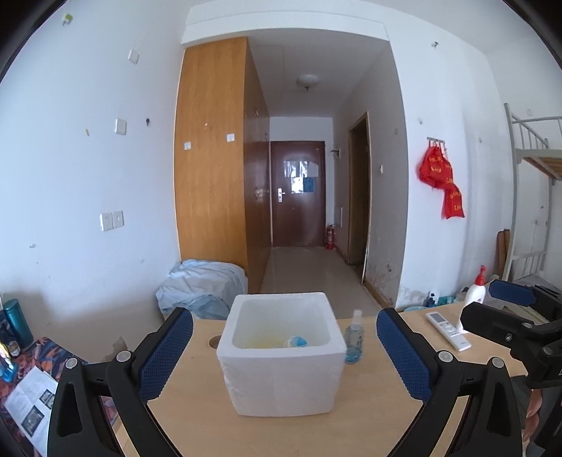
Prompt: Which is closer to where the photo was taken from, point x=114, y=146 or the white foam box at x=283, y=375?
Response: the white foam box at x=283, y=375

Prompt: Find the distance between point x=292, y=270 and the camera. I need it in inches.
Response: 119.7 inches

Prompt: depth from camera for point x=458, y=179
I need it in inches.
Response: 56.3 inches

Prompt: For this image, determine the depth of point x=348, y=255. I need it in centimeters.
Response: 315.7 centimeters

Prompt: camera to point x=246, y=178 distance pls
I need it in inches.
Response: 67.9 inches

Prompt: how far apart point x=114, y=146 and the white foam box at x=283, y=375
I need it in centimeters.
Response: 127.3 centimeters

